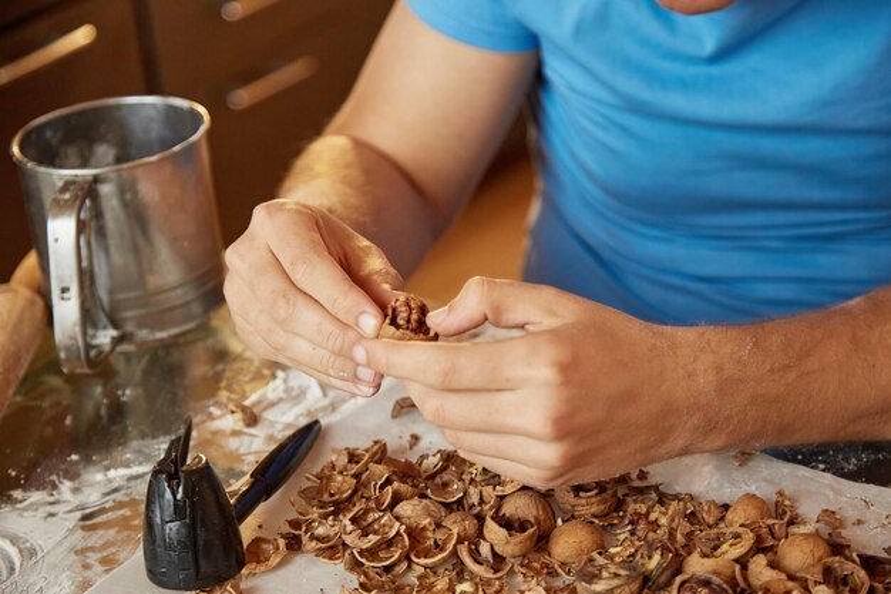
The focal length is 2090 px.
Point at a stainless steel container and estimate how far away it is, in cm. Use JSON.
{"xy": [121, 222], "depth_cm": 132.6}
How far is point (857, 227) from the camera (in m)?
1.391
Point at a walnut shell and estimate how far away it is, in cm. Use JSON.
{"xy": [575, 542], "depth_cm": 115.5}
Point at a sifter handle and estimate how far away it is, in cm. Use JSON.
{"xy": [71, 281], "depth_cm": 131.3}
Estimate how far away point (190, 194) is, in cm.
135.0
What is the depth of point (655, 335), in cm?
114.6
